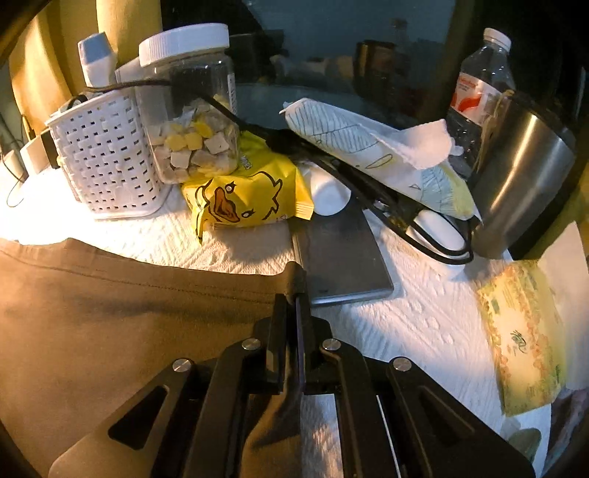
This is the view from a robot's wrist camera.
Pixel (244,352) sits 7.2cm from the camera.
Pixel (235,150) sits 14.6cm from the camera.
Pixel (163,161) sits 13.9cm from the camera.
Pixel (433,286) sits 14.7cm from the camera.
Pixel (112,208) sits 15.7cm from the camera.
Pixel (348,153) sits 13.2cm from the camera.
